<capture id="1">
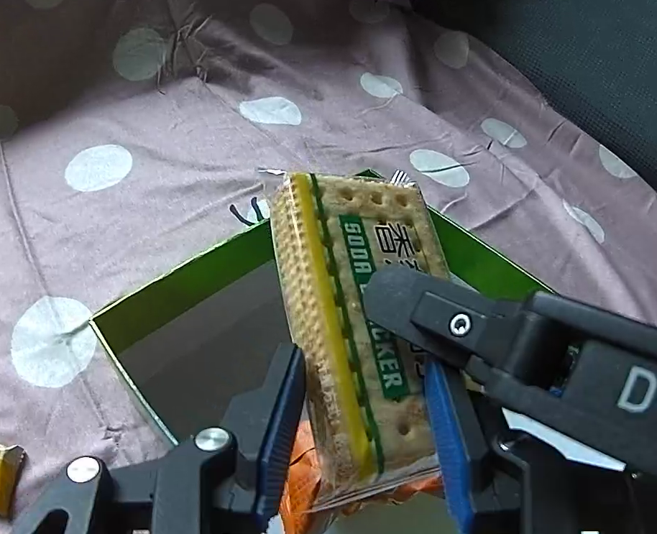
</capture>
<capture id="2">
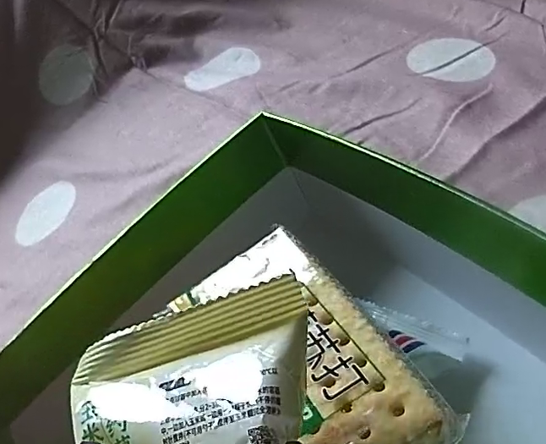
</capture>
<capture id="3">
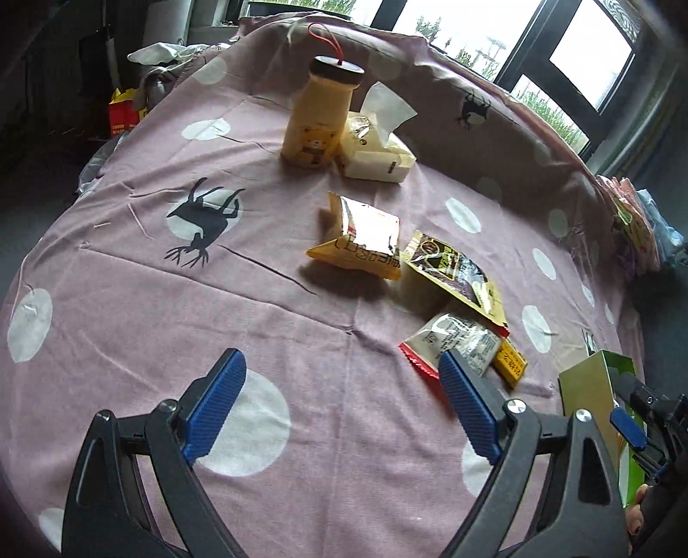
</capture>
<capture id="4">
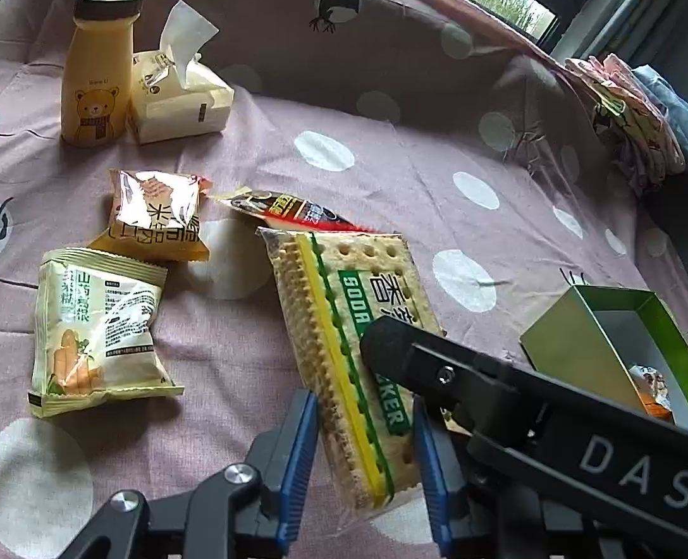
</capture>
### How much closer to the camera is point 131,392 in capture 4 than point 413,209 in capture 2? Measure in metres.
0.042 meters.

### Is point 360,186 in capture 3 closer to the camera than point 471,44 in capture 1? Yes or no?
Yes.

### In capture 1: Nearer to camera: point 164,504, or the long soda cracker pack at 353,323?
Point 164,504.

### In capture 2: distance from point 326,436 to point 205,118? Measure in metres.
0.311 meters.

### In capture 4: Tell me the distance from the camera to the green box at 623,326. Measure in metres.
0.374 meters.

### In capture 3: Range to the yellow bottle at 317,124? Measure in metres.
0.263 meters.

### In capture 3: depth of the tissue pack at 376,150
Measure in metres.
0.292 meters.

